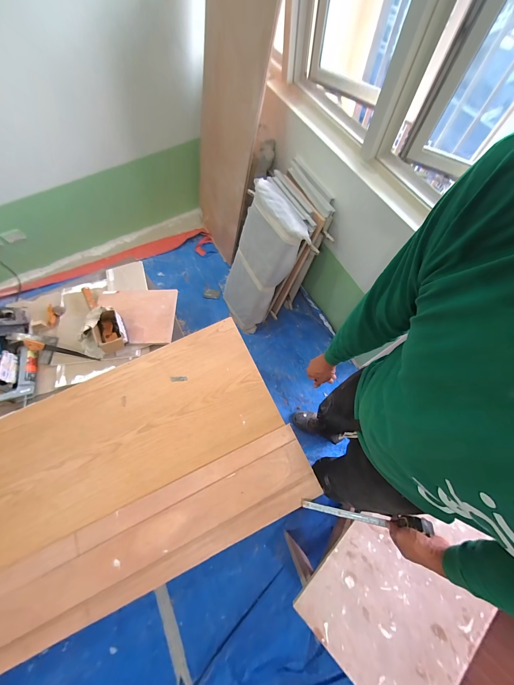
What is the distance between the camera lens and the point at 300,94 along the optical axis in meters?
1.045

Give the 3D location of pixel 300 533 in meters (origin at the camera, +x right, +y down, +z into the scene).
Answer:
(0.227, 1.003, 1.258)

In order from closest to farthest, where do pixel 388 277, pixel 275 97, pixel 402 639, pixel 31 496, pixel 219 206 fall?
pixel 388 277, pixel 402 639, pixel 31 496, pixel 275 97, pixel 219 206

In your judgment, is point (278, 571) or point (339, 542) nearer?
point (339, 542)

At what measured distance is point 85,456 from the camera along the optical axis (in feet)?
2.667

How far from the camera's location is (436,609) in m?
0.710

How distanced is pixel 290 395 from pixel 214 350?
28.05 inches

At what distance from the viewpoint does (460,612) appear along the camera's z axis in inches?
27.64

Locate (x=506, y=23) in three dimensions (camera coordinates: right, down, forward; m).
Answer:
(1.157, -1.480, 1.115)

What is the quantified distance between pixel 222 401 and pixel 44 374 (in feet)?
2.634

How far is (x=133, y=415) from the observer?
0.854m

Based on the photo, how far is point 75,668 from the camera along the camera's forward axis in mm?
1075

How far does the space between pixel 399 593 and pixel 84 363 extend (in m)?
1.386

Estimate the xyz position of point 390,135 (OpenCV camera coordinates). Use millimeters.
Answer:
(468, -729, 845)

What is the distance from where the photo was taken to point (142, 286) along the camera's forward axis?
1265 mm

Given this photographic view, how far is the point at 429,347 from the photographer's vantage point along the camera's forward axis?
256 mm

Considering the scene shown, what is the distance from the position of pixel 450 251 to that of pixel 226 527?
0.838 m

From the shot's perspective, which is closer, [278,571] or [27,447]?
[27,447]

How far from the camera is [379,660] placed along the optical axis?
0.674 metres

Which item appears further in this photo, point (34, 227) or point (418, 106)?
point (34, 227)

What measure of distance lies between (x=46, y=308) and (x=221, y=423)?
0.992m

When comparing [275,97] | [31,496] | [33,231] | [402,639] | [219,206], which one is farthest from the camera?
[33,231]

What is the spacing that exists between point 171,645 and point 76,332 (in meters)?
1.463
